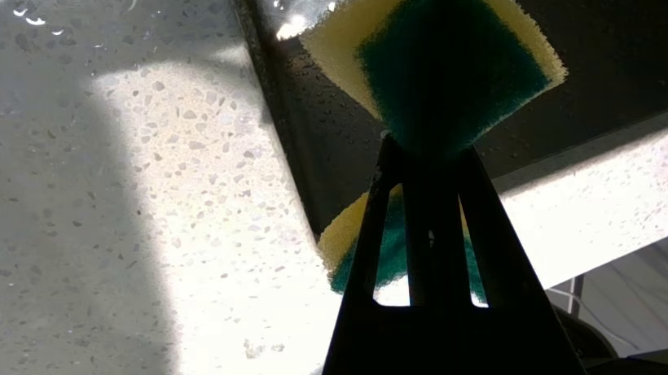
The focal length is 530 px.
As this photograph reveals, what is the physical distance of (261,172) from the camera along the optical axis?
8.34 inches

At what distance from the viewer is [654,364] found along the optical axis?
1.603ft

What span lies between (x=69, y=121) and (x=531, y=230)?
228 millimetres

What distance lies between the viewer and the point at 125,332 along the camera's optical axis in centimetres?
24.5

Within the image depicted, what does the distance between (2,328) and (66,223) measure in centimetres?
5.9

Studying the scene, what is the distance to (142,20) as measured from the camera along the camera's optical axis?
166 mm

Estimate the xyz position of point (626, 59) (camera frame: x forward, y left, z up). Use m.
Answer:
(0.317, -0.185, 0.081)

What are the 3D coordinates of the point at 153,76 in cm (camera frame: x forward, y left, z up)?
(17.7, 5.8, 3.6)

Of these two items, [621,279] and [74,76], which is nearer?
[74,76]

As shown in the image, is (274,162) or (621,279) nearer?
(274,162)

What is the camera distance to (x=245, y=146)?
203 millimetres

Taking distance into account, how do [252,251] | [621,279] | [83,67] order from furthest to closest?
[621,279]
[252,251]
[83,67]

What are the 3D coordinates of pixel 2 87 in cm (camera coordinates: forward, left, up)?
(16.7, 10.0, 3.1)

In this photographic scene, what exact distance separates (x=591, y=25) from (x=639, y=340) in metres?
0.825

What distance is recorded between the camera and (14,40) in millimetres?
160

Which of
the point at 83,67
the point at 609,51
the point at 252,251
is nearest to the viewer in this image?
the point at 83,67

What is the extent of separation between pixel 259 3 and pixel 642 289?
84.8 centimetres

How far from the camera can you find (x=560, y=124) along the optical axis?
288 mm

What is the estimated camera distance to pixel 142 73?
0.176 metres

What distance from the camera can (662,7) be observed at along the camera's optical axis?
0.350m

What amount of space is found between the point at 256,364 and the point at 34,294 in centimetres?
11.4

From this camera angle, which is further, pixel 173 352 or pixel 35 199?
pixel 173 352

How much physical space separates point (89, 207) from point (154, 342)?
83 millimetres
